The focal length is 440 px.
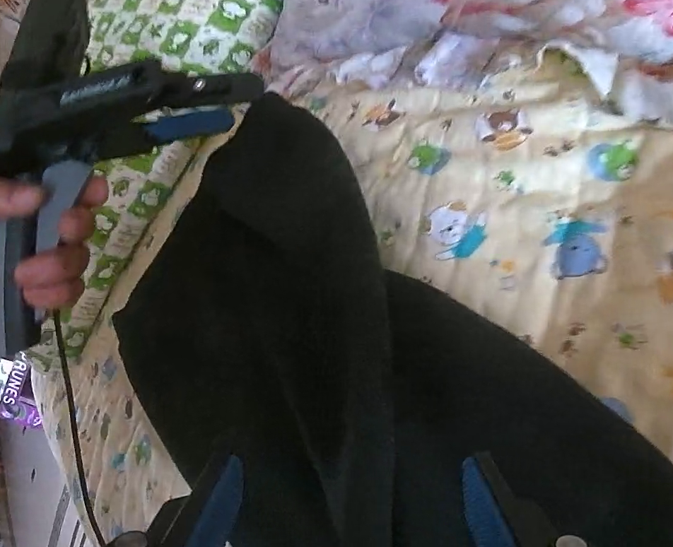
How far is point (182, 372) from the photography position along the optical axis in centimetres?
25.9

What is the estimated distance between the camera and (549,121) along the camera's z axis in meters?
0.205

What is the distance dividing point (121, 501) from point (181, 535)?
28.5 cm

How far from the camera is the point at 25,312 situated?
19.9 cm

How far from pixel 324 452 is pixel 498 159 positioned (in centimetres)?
17.0

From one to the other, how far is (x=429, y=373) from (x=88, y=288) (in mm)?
420

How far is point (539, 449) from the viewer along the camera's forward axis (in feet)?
0.410

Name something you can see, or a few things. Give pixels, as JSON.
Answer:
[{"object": "pants", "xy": [283, 318]}]

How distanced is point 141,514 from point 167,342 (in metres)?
0.131

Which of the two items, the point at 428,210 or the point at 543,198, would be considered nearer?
the point at 543,198

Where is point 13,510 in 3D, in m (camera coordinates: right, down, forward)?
(-2.718, 1.789, 2.461)

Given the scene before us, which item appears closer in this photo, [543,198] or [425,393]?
[425,393]

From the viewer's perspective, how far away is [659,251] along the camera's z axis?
0.146m

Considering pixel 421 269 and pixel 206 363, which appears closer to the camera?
pixel 421 269

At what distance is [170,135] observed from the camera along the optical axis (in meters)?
0.281

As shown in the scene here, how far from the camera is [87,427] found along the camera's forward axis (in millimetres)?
368

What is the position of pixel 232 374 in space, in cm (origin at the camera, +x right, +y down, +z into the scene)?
(-5.9, 5.5, 23.5)

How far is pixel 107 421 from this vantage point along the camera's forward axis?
342 millimetres
